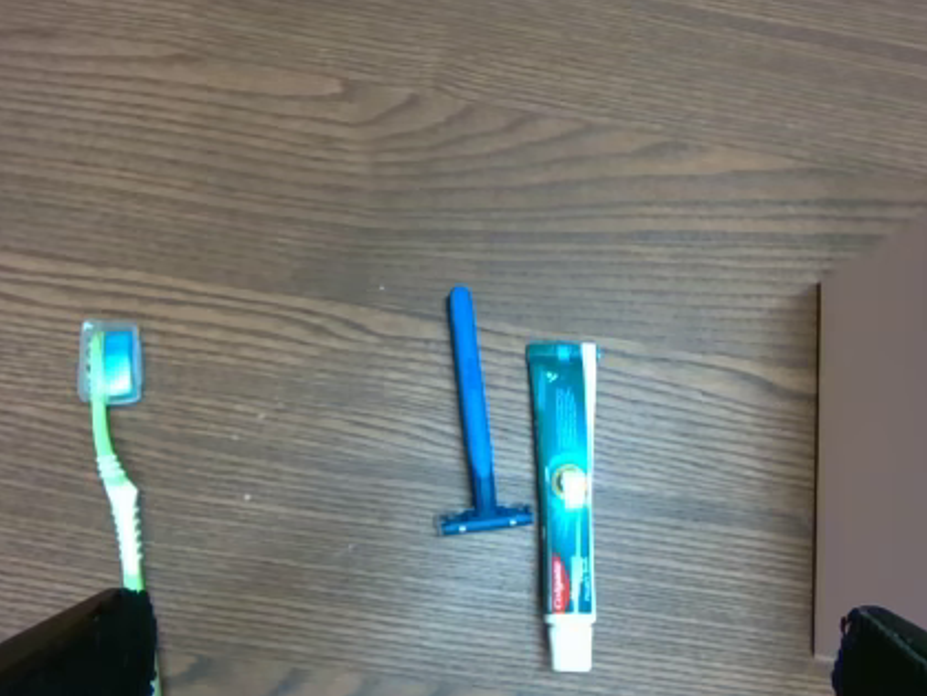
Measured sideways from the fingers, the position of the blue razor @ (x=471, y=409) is nine millimetres left.
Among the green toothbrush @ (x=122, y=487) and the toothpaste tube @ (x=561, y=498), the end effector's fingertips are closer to the toothpaste tube.
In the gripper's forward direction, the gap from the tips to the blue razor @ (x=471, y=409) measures two hundred ten millimetres.
